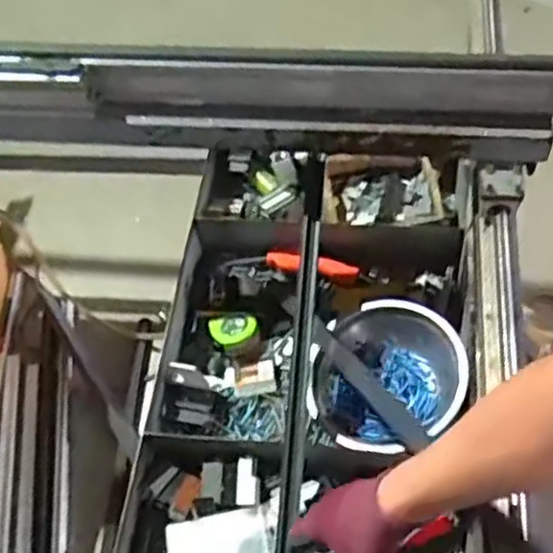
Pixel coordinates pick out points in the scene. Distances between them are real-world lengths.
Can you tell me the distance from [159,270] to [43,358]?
333 millimetres

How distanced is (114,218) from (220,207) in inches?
28.57

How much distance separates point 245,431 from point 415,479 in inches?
16.05

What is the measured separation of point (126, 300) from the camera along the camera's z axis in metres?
1.667

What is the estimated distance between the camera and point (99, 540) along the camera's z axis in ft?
4.419

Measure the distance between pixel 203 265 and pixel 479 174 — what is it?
1.426 feet

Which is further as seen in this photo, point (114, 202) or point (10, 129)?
point (114, 202)

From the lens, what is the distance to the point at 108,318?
1.637 metres

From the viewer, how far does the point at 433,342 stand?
2.953ft

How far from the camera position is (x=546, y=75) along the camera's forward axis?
30.16 inches

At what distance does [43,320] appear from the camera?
63.16 inches

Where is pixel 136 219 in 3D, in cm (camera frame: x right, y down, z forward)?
(-34.6, -14.0, 175.5)

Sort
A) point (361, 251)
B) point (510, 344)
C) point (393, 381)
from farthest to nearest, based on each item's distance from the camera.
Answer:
point (361, 251)
point (393, 381)
point (510, 344)

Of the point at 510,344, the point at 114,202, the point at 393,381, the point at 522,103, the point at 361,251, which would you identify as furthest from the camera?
the point at 114,202

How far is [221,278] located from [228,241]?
6.3 centimetres

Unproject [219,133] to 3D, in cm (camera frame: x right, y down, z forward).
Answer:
(-6.9, -17.4, 86.8)

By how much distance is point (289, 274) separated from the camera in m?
1.039

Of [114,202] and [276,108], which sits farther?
[114,202]

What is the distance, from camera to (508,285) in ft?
2.535

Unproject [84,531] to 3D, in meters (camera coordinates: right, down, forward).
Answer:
(-0.379, 0.505, 1.359)

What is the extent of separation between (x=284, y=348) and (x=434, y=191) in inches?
13.02

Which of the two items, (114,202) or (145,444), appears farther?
(114,202)

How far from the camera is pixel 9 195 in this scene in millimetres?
1824
